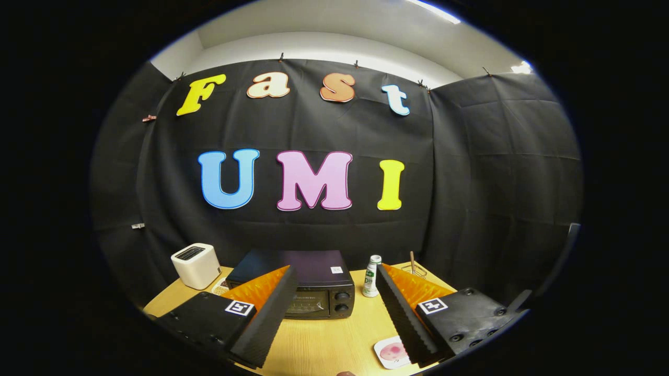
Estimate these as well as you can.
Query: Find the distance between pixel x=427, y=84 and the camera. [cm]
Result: 120.1
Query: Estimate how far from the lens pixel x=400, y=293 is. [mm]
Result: 89
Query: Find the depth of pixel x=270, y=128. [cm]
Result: 78.6
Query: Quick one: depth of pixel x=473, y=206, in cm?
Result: 80.5
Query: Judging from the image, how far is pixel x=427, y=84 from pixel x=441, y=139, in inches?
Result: 33.3
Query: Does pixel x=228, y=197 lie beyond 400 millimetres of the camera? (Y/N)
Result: Y
